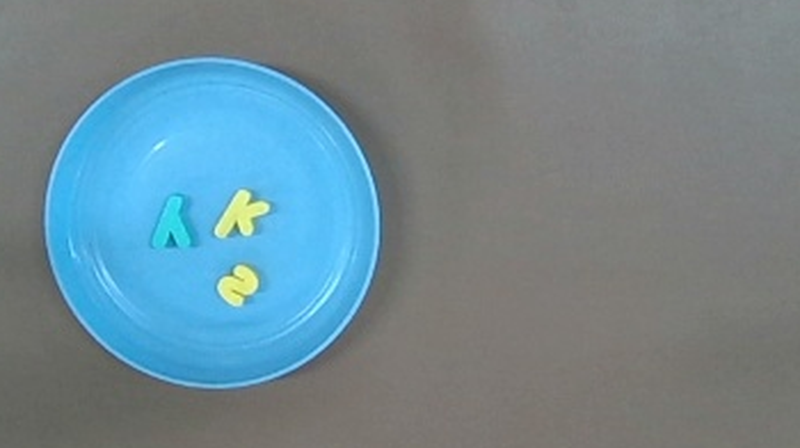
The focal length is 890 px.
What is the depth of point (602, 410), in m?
0.562
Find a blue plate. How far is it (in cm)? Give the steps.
Location: (211, 312)
Opposite edges: (46, 224), (378, 224)
Apparent size = 378 - 46 = 332 px
Real size ≈ 19.5 cm
Distance from the camera = focal length * real size / apparent size = 890 * 19.5 / 332 = 52.3 cm
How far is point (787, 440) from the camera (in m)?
0.564
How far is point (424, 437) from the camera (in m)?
0.564
